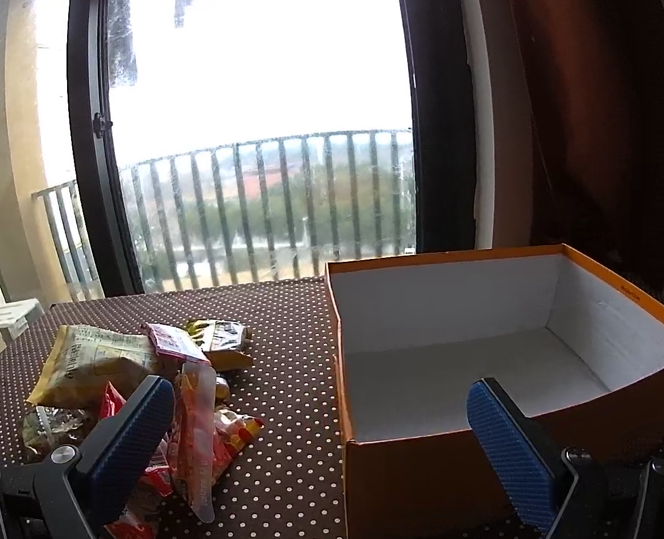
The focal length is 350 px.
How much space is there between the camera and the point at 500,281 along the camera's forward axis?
1.188 ft

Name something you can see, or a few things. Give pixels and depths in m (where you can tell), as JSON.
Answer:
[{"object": "tall glass balcony door", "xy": [265, 90]}, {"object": "orange box", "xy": [436, 476], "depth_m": 0.144}]

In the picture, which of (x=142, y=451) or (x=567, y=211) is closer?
(x=142, y=451)

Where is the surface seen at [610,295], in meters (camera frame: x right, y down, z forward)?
(0.283, 0.024, 0.273)

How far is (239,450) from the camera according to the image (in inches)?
10.41

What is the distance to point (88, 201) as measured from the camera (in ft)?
2.125

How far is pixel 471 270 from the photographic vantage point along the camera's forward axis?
356 mm

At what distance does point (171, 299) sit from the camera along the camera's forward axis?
1.906 ft

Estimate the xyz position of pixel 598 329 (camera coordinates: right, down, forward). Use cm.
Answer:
(28.3, 6.0, 28.8)

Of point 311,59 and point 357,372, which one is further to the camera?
point 311,59

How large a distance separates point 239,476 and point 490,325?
0.316 meters

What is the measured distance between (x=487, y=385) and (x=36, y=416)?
0.414 metres

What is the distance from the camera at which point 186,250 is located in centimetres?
79.5

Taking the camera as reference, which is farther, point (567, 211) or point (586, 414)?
point (567, 211)

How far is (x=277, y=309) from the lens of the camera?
521 mm

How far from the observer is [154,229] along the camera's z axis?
76.6 cm

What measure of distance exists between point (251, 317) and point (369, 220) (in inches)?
16.32

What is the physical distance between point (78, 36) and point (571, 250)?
3.293 feet
